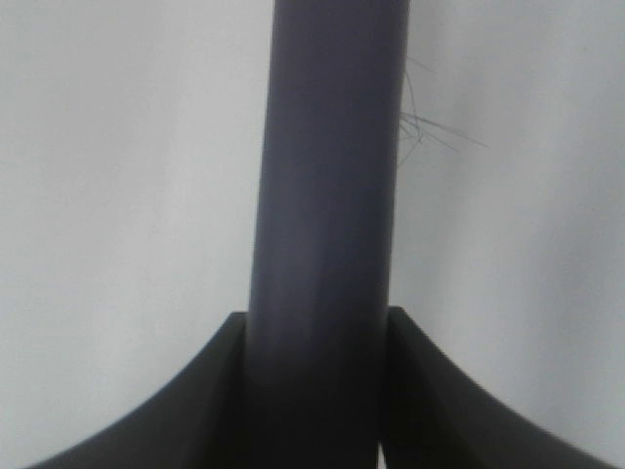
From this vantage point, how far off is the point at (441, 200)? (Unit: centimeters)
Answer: 29.4 centimeters
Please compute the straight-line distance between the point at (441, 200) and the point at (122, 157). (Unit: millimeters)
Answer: 190 millimeters
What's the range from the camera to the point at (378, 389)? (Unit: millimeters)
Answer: 105 millimeters
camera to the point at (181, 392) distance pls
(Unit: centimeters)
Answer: 8.0 centimeters
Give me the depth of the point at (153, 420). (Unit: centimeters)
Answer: 7.2 centimeters
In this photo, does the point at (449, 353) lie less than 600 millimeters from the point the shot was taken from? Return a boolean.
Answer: true
